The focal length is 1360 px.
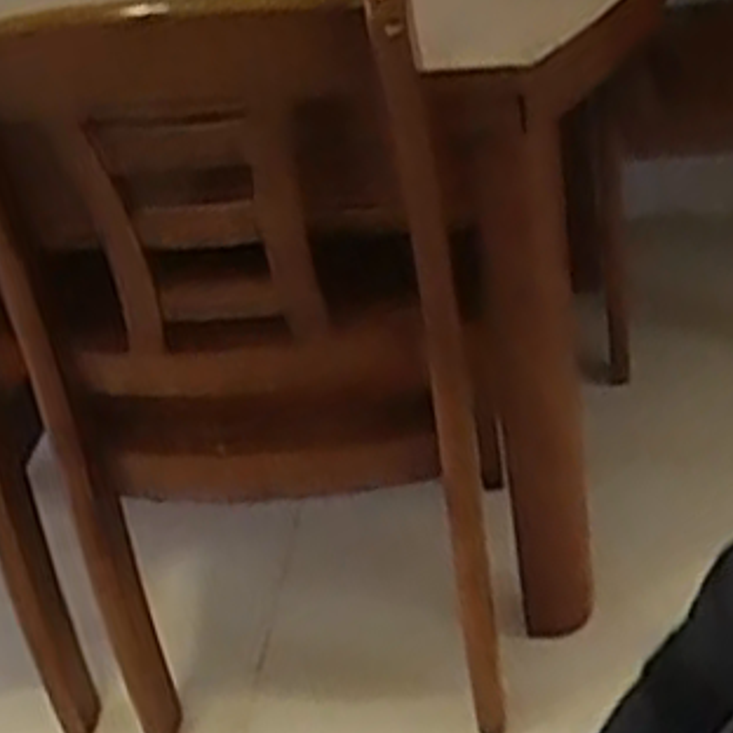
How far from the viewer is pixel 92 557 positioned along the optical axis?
136.2 centimetres

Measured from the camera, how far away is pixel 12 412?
135.3cm

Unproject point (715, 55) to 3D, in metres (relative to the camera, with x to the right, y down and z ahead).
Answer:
(0.436, -0.389, 1.661)

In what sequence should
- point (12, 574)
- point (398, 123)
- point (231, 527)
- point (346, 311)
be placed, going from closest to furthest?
point (398, 123) < point (346, 311) < point (12, 574) < point (231, 527)

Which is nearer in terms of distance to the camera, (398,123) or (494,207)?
(398,123)

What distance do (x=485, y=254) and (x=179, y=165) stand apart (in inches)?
12.08

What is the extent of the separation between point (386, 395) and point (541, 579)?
1.275 feet

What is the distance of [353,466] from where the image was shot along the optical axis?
1.28 m

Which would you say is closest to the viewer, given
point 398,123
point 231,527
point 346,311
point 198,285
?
point 398,123

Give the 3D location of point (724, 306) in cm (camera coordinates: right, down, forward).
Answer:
(48.1, -8.0, 179.6)

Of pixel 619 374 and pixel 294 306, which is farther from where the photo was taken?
pixel 619 374

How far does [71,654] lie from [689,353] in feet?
2.87

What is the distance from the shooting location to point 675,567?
1.61 metres

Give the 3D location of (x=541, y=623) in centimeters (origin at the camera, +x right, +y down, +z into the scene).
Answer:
(19.6, 28.8, 152.4)

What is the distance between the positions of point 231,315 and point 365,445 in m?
0.18

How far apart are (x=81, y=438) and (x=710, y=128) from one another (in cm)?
91.1

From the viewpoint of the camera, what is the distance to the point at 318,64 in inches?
39.39

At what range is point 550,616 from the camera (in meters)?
1.52

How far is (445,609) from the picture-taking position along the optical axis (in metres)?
1.59

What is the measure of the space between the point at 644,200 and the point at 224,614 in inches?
29.64

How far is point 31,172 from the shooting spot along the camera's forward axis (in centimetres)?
98.5

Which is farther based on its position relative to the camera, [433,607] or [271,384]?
[433,607]

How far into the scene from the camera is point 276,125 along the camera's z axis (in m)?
1.03
